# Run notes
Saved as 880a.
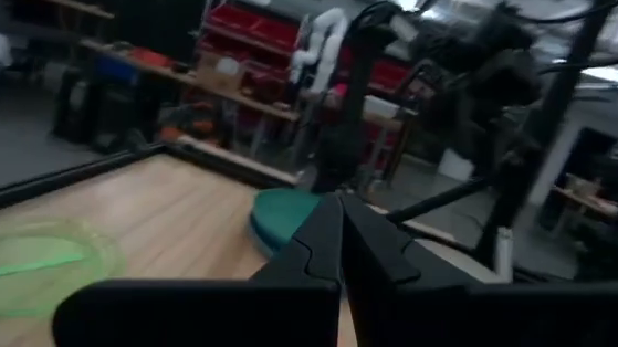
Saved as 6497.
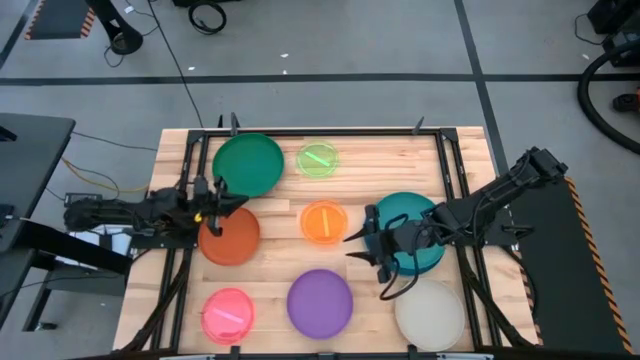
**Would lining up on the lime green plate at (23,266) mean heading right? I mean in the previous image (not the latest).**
no

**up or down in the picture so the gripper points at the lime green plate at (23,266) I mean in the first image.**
down

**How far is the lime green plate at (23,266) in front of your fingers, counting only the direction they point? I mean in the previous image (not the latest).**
16.9 centimeters

